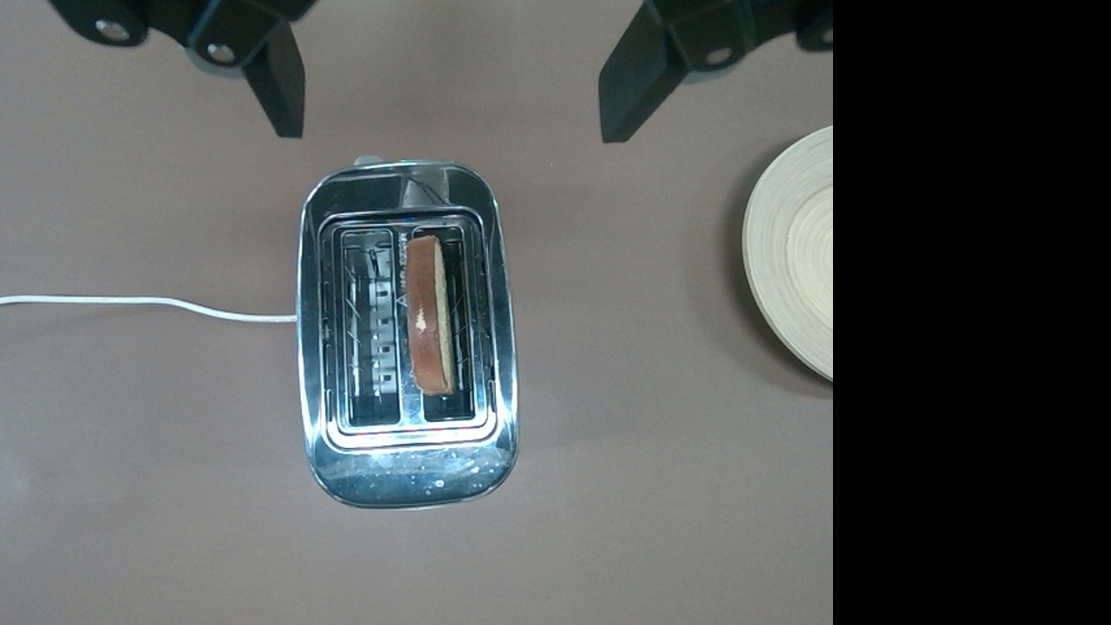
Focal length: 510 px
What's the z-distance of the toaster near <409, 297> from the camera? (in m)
Around 0.309 m.
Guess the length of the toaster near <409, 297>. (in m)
Around 0.246 m.
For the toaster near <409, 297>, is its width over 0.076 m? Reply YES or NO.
YES.
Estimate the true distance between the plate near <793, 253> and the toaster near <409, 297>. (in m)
Around 0.481 m.
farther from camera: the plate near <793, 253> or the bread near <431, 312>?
The plate.
